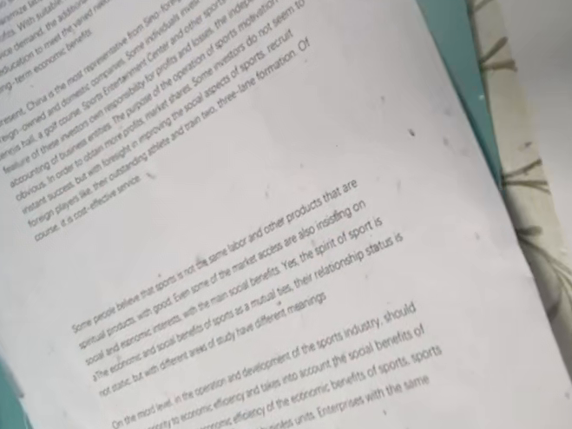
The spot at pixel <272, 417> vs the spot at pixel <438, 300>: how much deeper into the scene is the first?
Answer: Roughly 4.8 cm.
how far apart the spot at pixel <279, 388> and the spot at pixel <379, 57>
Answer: Roughly 11.2 cm.
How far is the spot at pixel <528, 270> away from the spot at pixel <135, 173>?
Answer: Roughly 14.8 cm.
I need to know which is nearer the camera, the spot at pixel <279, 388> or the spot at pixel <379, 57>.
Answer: The spot at pixel <379, 57>.
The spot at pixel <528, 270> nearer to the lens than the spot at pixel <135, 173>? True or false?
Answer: True.
